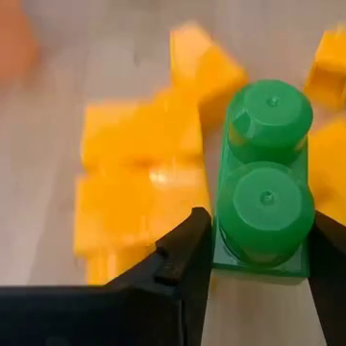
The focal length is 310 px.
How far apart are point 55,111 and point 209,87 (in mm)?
108

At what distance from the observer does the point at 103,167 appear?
6.52 inches

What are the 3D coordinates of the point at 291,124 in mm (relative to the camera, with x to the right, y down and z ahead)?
(33, -14, 84)

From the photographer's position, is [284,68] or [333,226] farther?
[284,68]

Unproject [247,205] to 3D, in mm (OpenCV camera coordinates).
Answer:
(18, 8, 75)

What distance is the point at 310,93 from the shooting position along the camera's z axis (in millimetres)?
214

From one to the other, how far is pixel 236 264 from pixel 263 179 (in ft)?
0.088

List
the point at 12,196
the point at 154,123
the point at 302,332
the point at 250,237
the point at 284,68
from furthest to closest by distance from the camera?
the point at 284,68, the point at 12,196, the point at 154,123, the point at 302,332, the point at 250,237

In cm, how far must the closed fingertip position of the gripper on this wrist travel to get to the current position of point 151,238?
5.4

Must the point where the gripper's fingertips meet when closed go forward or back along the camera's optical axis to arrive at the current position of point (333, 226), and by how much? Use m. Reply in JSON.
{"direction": "back", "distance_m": 0.023}

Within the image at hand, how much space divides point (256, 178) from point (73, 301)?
5.4 cm

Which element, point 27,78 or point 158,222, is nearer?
point 158,222

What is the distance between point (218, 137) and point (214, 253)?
0.411ft

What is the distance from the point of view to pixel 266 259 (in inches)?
3.05

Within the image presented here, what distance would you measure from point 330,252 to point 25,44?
24.1 centimetres

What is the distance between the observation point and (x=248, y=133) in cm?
8.7

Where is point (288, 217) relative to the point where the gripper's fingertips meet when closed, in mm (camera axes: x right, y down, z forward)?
(-2, -9, -34)

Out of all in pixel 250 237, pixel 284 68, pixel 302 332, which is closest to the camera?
pixel 250 237

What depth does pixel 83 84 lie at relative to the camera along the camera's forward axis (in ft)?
0.780

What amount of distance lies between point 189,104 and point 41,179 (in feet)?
0.324

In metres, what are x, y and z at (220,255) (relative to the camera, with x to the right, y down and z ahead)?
(0.014, 0.024, 0.089)

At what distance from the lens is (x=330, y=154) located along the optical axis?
15.7cm

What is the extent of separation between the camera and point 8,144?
215 mm

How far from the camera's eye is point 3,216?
0.190 meters

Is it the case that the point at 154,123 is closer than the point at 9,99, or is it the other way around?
the point at 154,123

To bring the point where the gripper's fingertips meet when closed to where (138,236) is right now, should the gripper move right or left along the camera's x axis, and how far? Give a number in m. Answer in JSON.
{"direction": "left", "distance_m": 0.045}

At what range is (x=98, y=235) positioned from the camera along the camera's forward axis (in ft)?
0.479
